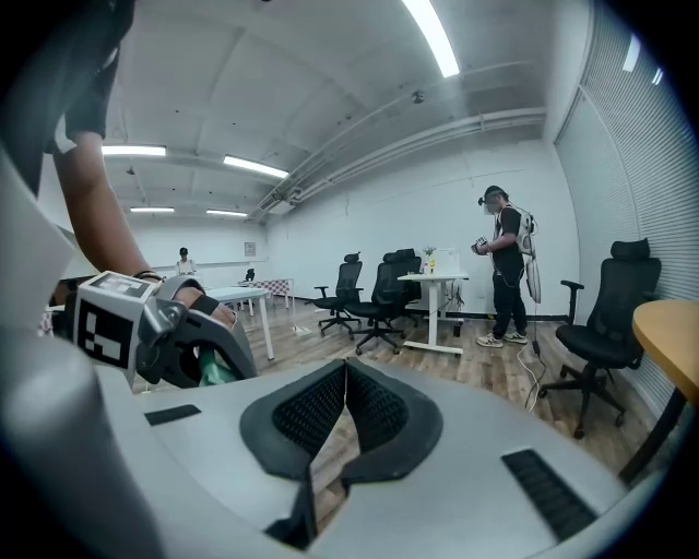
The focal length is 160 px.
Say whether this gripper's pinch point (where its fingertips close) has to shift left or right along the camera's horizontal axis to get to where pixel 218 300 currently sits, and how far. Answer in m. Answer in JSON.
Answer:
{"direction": "left", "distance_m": 1.095}

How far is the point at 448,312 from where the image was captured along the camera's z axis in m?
2.338

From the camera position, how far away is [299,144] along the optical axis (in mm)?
2881

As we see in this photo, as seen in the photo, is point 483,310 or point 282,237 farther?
point 282,237

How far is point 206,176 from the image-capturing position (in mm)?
2907

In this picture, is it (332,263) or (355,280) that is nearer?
(355,280)

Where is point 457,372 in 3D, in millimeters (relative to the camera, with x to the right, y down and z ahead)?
(894, 766, 1080)

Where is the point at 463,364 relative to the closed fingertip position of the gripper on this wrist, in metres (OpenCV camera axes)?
(1.027, 0.696, 1.057)

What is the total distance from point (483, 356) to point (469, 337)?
1.408 feet

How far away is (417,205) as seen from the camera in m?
2.527

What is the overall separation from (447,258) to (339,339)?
1.552 meters

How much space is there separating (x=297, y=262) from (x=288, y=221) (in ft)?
4.793

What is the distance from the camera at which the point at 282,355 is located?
1.668 meters

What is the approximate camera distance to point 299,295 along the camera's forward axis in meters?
4.867

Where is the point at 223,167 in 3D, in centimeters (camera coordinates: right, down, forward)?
(-273.0, -245.9, 271.5)

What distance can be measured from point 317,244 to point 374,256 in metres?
1.734

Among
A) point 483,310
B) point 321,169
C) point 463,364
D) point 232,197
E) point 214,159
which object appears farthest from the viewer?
point 232,197

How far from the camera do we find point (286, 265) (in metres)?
5.235

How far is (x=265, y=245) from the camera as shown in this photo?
19.814 feet

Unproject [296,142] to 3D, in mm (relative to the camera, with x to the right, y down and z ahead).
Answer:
(-1059, -2873, 2805)

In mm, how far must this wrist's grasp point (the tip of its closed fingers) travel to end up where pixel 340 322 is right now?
2301

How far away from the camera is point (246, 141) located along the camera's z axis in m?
2.411

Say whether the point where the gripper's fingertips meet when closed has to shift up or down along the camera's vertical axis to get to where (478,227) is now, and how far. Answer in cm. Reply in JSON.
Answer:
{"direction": "up", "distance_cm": 79.7}

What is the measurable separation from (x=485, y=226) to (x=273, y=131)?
4019mm

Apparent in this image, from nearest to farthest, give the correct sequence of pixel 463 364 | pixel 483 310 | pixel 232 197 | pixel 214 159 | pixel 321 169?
pixel 463 364, pixel 483 310, pixel 214 159, pixel 321 169, pixel 232 197

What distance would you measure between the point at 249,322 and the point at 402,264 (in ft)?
9.542

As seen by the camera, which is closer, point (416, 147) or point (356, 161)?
point (416, 147)
